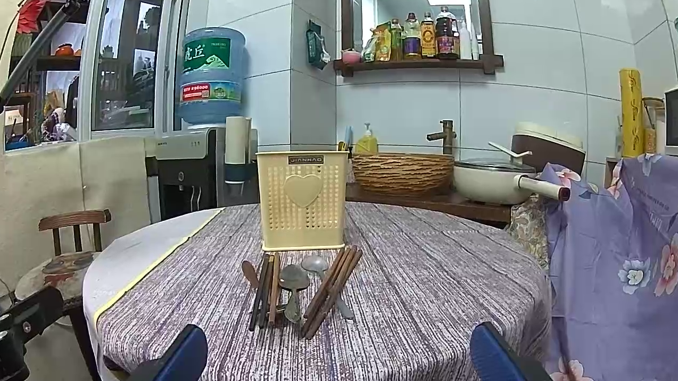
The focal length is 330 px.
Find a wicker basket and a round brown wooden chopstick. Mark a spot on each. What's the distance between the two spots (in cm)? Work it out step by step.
Wicker basket: at (388, 173), depth ~ 105.2 cm
Round brown wooden chopstick: at (356, 255), depth ~ 48.2 cm
Offset in the image plane ~ 26.6 cm
Depth offset = 105.2 - 48.2 = 57.0 cm
Distance = sqrt(offset in the image plane**2 + depth offset**2) = sqrt(26.6**2 + 57.0**2) = 62.9 cm
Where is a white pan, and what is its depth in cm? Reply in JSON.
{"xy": [489, 182], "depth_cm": 88.7}
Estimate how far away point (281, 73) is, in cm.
116.2
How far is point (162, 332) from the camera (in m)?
0.266
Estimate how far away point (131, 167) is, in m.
1.076
